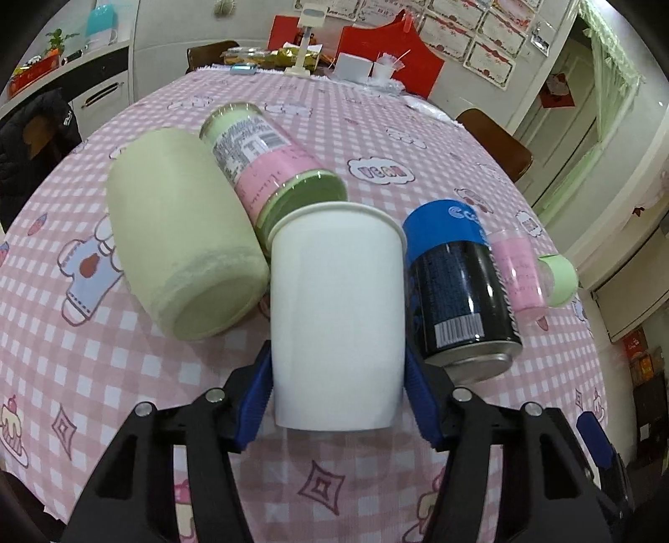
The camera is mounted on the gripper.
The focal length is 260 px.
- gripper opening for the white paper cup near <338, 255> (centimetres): 5.6
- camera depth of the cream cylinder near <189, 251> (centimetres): 8.4
